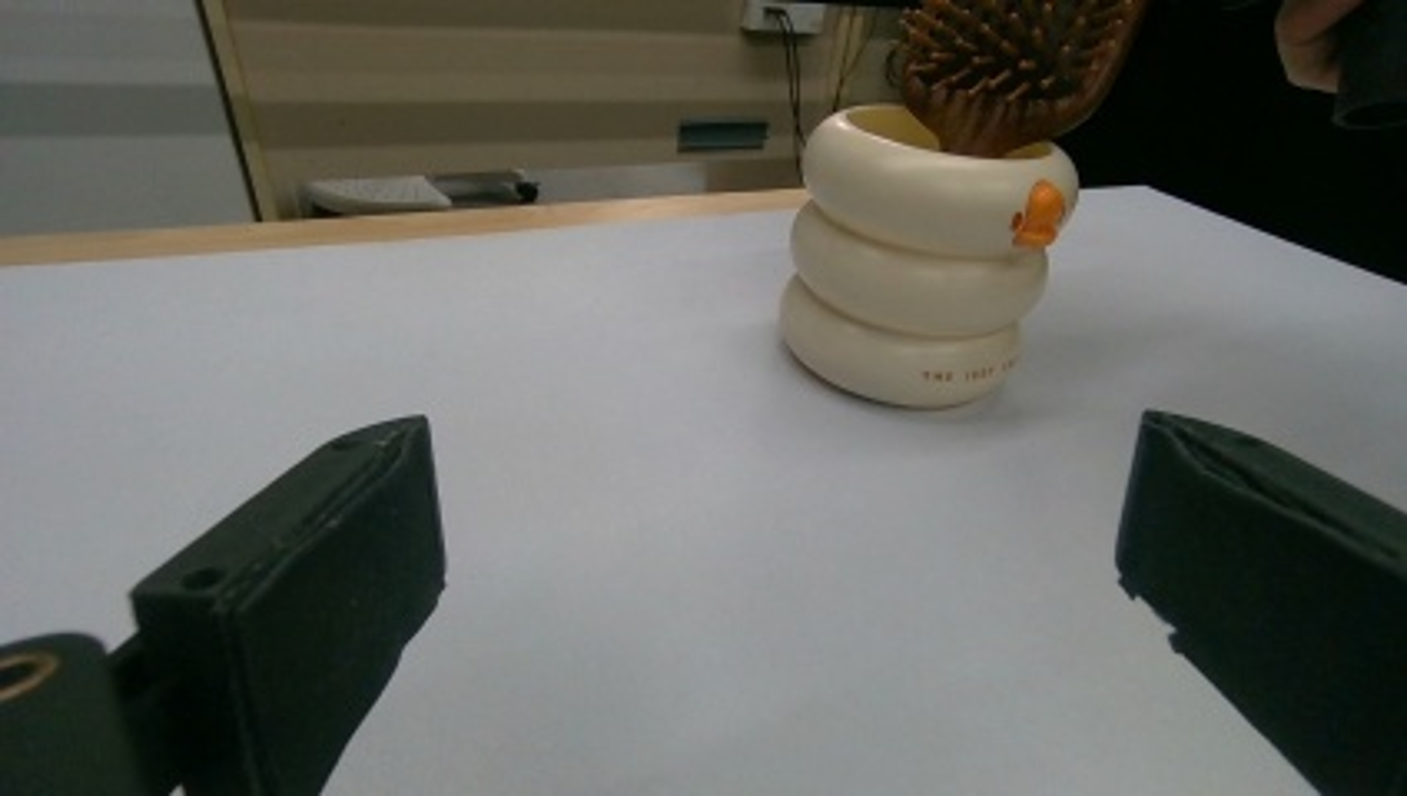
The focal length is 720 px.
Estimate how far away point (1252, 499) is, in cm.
6.9
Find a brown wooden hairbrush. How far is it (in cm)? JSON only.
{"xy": [1013, 61], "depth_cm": 26.0}
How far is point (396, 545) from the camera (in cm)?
7.9
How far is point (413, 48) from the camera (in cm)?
122.3
